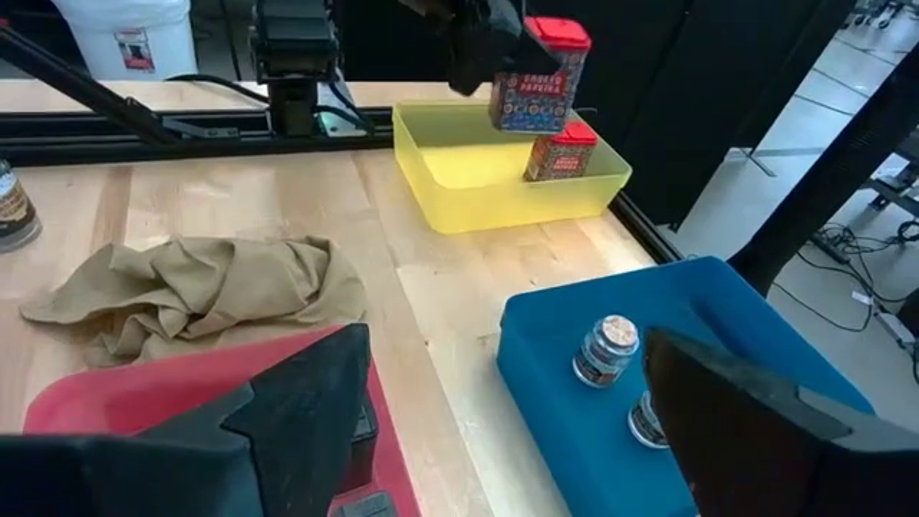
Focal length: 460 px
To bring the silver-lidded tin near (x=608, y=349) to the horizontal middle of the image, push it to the left.
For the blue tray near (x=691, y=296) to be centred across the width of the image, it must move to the left.
